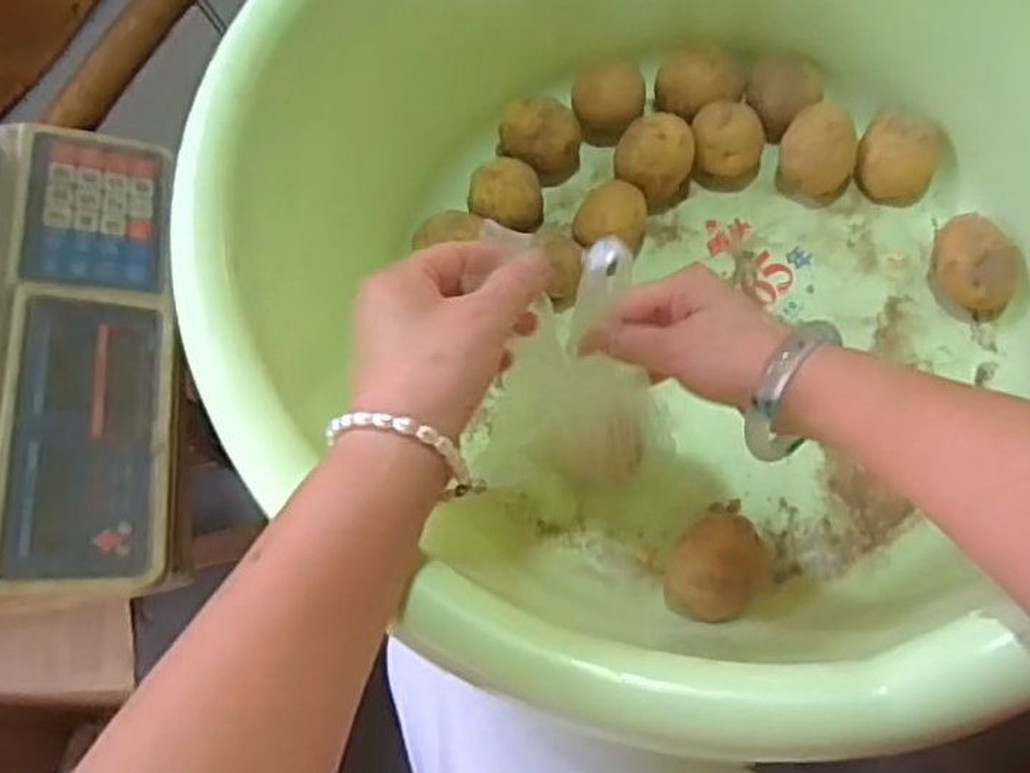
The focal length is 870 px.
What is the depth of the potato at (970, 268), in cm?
63.4
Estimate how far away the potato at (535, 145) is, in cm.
68.7
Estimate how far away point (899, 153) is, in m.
0.646
